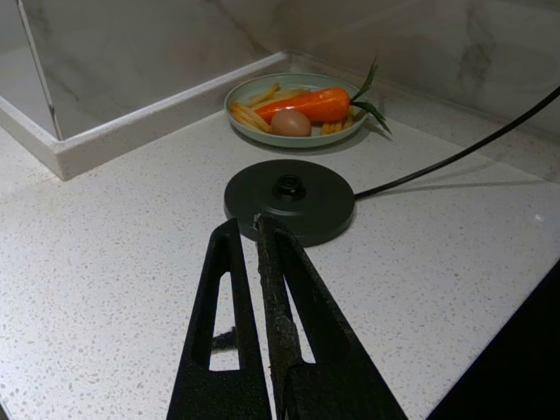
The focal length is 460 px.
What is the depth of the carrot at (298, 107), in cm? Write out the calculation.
Real size ≈ 12.1 cm
Opposite edges: (255, 111), (350, 103)
Size in the image = sqrt((350 - 255)^2 + (111 - 103)^2) = 95 px
Depth = focal length * real size / size in the image = 460 * 12.1 / 95 = 58.6 cm
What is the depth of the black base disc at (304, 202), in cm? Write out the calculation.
Real size ≈ 13.5 cm
Opposite edges: (225, 193), (353, 209)
Size in the image = sqrt((353 - 225)^2 + (209 - 193)^2) = 129 px
Depth = focal length * real size / size in the image = 460 * 13.5 / 129 = 48.1 cm
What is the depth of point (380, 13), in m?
0.57
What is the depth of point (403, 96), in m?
0.60
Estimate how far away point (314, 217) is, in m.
0.46
